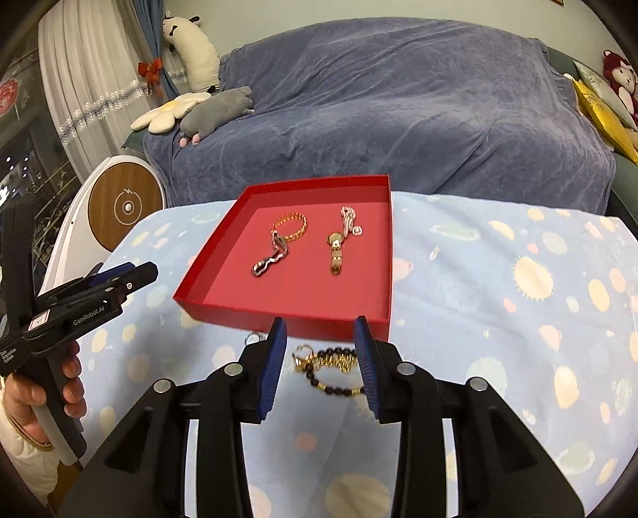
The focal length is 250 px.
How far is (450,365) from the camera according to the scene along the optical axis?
7.42 inches

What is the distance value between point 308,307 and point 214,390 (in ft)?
0.677

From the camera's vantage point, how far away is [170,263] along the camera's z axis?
0.383 metres

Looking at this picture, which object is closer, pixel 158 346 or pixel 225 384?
pixel 225 384

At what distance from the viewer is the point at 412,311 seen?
0.779ft

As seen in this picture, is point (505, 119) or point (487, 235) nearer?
point (487, 235)

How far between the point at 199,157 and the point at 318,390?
1104mm

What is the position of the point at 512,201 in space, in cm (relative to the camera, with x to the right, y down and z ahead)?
(66.1, -19.9, 62.9)

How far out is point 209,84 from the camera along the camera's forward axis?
1.295m

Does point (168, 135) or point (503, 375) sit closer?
point (503, 375)

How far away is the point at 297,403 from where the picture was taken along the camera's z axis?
196 mm

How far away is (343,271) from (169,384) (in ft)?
0.802

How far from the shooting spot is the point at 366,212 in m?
0.364

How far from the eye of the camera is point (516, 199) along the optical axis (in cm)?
62.0

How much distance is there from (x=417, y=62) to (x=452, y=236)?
103.7cm

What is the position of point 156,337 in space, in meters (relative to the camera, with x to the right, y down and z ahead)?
(-0.226, 0.108, 0.275)

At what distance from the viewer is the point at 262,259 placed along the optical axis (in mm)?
319

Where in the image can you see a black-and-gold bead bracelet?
(331, 369)
